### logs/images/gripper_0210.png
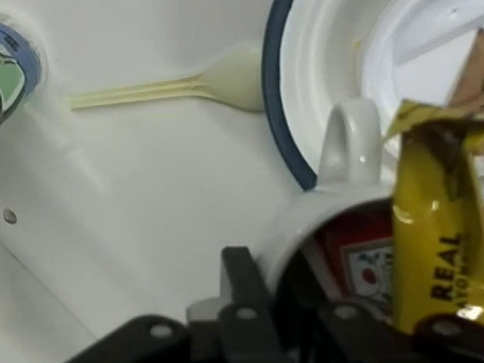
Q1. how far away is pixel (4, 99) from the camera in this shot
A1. 33.3 cm.

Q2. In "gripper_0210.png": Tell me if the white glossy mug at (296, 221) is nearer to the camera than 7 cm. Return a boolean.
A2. false

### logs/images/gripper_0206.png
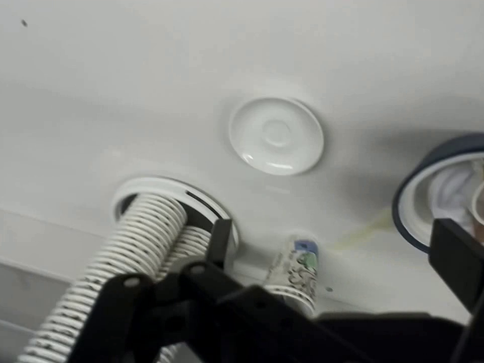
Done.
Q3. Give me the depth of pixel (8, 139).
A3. It's 66.6 cm away.

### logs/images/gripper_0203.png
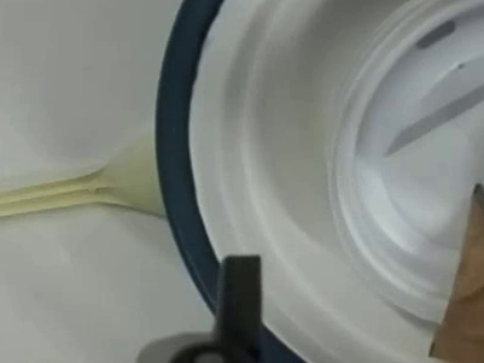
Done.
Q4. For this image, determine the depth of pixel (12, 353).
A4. 36.7 cm from the camera.

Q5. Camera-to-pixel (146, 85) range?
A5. Maybe 28.6 cm.

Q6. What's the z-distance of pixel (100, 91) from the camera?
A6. 29.3 cm, roughly.

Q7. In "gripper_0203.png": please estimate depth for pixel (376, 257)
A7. I'd estimate 23.9 cm.

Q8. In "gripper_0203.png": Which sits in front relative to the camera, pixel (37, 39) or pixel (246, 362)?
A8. Pixel (246, 362), by the look of it.

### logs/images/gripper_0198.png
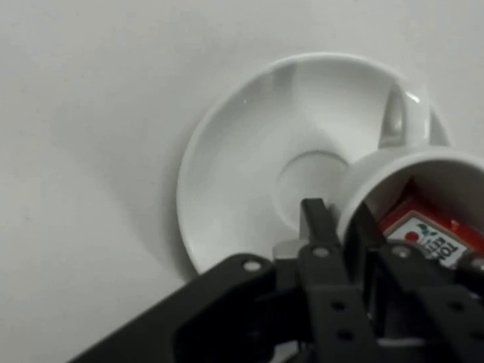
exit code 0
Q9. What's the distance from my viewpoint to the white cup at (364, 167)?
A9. Around 16.8 cm.

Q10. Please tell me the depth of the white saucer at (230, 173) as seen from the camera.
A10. 20.6 cm.

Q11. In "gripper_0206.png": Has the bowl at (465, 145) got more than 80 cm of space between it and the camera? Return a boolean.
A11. false

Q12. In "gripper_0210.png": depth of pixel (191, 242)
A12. 40.7 cm.

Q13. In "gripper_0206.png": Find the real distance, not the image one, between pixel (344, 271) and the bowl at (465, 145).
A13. Close to 33.3 cm.

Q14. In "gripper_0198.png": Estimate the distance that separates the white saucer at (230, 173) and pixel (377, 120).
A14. roughly 6.8 cm

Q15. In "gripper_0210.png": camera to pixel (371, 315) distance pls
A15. 13.1 cm, roughly.

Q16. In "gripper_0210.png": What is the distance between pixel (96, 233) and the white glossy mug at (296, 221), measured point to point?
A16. Estimated: 29.3 cm.

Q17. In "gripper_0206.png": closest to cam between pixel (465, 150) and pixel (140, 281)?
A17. Pixel (140, 281) is nearer.

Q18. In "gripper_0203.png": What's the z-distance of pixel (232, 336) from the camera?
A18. Maybe 13.1 cm.

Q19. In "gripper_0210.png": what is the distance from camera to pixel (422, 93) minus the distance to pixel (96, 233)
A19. -14.4 cm.

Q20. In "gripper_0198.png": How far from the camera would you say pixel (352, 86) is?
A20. It's roughly 20.7 cm from the lens.

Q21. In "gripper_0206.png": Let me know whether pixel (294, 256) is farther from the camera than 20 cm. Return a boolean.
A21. true

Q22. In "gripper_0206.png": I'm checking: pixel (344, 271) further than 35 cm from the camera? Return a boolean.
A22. true

